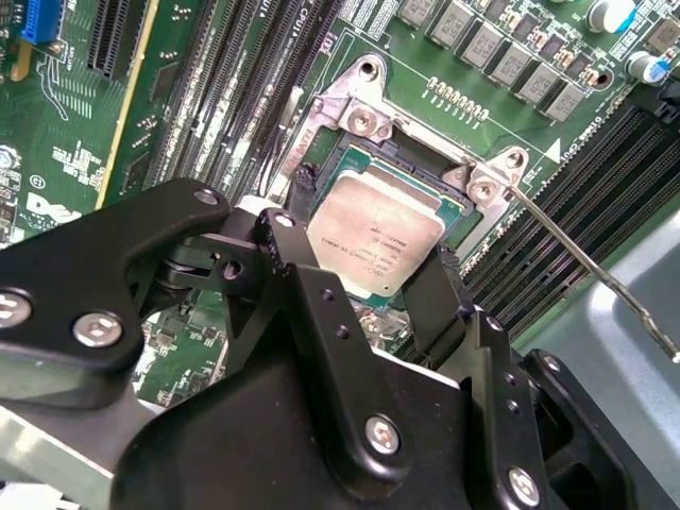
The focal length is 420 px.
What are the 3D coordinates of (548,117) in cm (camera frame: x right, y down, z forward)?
(6.4, -4.1, 12.8)

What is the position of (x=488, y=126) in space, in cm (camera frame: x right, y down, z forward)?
(4.7, -4.0, 13.2)

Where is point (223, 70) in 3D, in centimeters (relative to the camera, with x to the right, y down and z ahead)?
(-3.4, -5.4, 12.3)

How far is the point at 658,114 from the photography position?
0.378 feet

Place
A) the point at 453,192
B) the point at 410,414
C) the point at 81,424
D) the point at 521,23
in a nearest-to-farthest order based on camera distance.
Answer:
the point at 81,424, the point at 410,414, the point at 521,23, the point at 453,192

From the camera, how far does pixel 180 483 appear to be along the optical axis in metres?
0.050

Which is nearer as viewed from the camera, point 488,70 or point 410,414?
point 410,414

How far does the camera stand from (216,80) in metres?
0.125

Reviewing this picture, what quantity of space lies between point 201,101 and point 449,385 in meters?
0.107

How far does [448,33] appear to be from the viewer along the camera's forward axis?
11.2 cm

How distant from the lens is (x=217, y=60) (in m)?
0.122

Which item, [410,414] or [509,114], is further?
[509,114]

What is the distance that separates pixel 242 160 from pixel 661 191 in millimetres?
142

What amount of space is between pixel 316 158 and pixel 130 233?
0.072m

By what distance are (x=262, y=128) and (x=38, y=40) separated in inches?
2.50

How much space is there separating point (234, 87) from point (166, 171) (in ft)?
0.123

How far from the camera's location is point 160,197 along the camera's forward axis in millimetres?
95

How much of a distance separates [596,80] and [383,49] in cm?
6.5

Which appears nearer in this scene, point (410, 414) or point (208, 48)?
point (410, 414)

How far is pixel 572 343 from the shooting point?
16.5cm

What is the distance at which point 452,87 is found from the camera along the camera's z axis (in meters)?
0.126

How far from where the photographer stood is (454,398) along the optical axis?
0.291 ft

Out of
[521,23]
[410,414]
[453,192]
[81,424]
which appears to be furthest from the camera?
[453,192]
